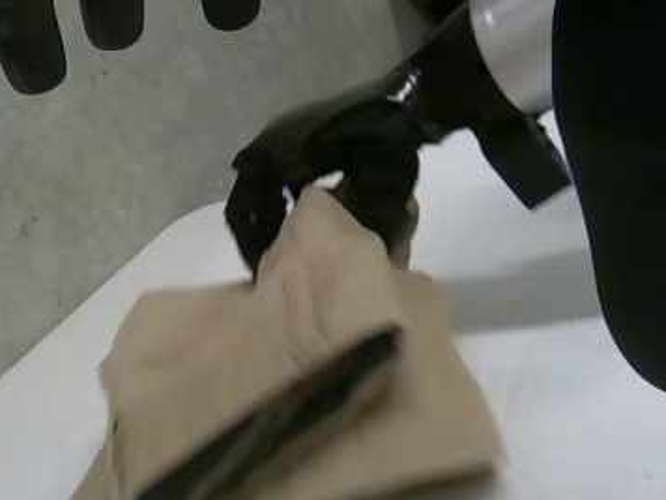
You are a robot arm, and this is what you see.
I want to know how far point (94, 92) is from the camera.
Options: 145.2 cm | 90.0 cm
90.0 cm
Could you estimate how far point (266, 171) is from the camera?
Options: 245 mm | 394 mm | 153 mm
394 mm
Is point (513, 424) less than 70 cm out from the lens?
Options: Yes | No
Yes
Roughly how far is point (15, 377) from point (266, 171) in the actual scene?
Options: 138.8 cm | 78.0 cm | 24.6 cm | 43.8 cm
43.8 cm
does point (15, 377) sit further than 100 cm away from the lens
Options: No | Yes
No
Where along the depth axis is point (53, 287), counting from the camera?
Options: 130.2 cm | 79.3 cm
79.3 cm
